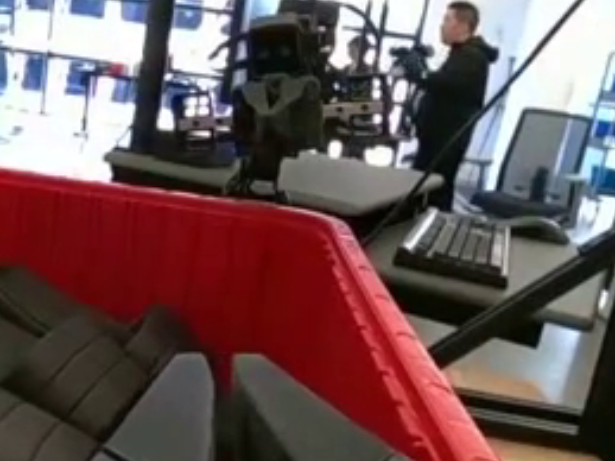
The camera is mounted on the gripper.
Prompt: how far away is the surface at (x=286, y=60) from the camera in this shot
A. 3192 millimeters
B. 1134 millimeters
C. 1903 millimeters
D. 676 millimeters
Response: D

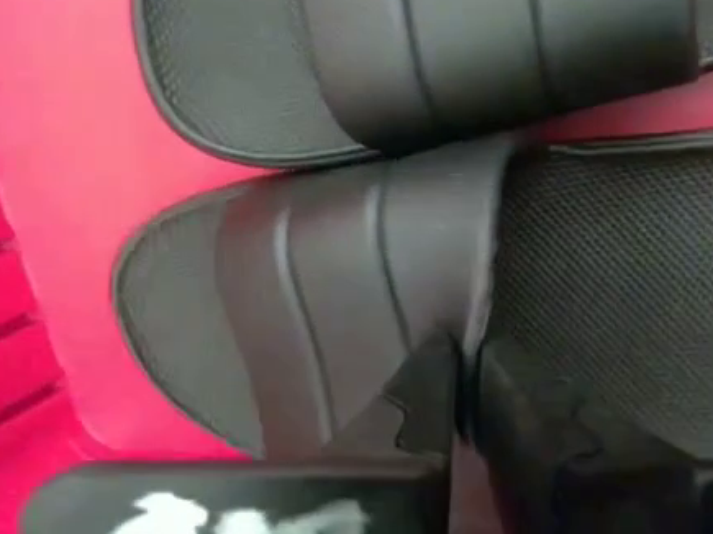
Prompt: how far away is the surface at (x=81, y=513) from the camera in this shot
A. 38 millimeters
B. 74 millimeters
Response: A

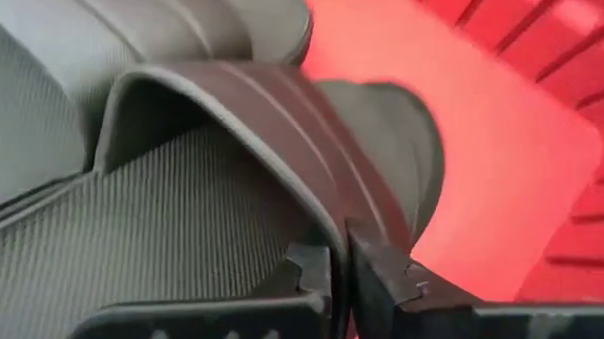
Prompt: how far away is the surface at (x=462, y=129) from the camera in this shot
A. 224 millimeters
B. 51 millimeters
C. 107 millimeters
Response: A

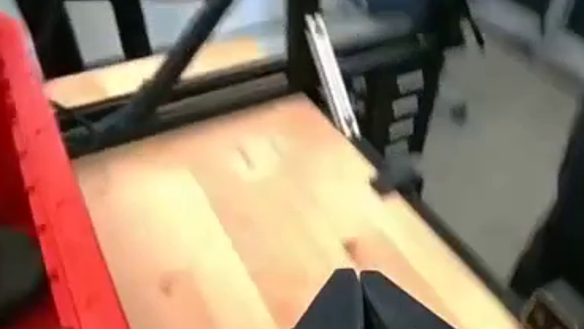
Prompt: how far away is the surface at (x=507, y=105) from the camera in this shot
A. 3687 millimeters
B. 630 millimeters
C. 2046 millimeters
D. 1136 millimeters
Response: C

